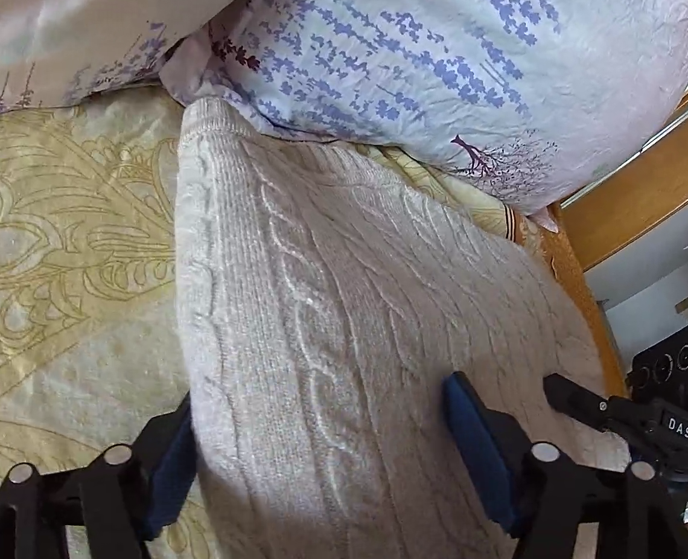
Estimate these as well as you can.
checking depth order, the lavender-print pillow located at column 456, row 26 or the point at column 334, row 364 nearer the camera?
the point at column 334, row 364
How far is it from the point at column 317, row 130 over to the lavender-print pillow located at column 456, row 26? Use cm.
11 cm
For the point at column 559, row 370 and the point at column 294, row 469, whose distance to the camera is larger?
the point at column 559, row 370
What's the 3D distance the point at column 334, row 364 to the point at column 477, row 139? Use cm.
21 cm
